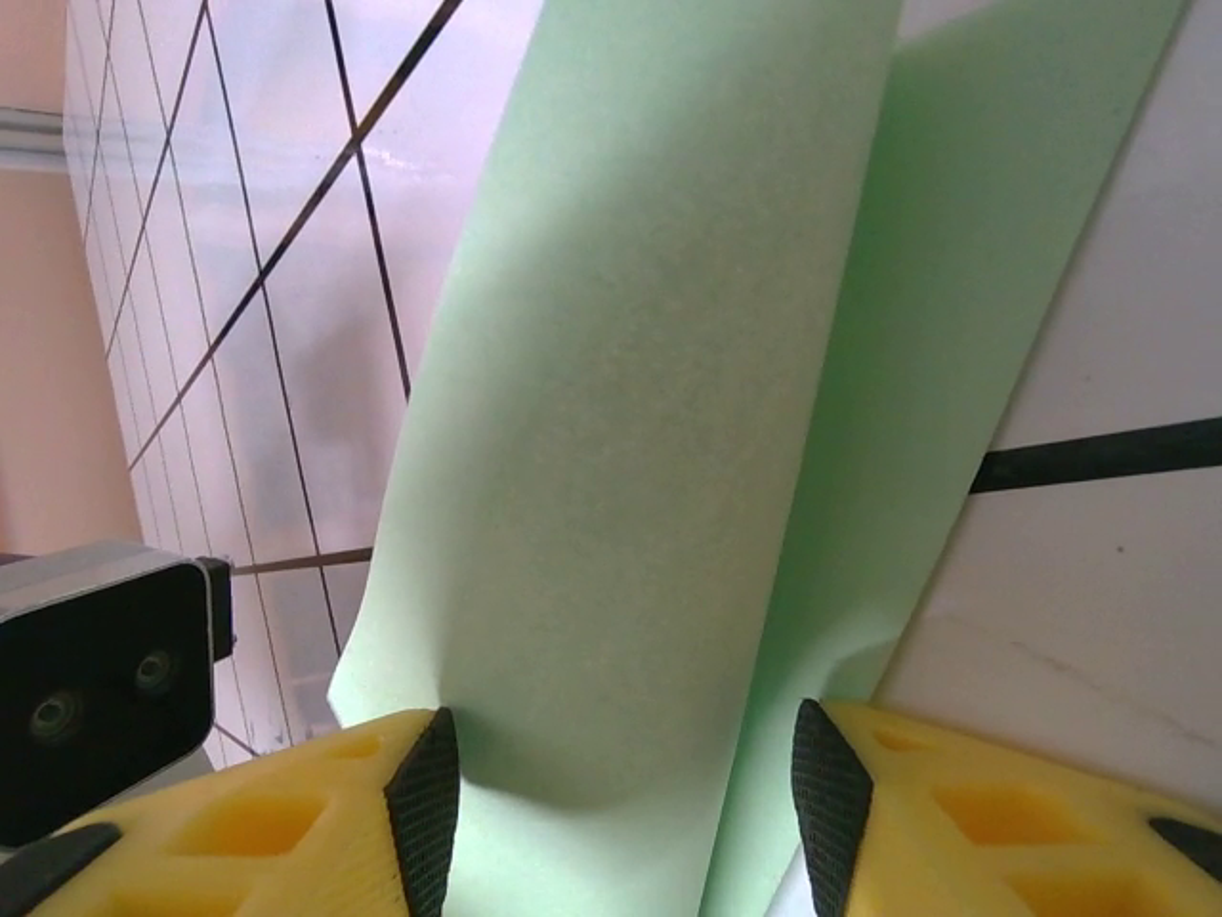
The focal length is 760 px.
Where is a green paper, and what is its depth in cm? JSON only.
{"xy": [600, 457], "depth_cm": 8.8}
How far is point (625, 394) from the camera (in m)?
0.086
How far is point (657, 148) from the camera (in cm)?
8.1
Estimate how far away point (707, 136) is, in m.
0.079
